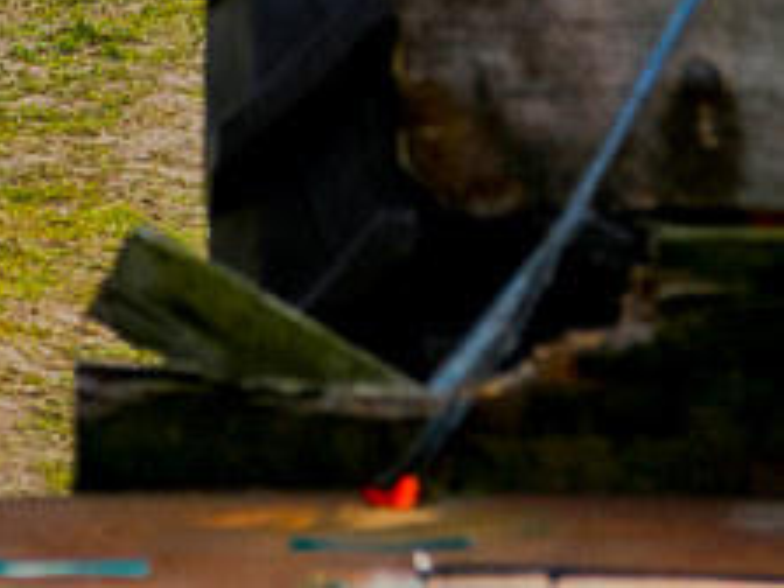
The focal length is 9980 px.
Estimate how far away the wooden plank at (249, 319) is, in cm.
825.7
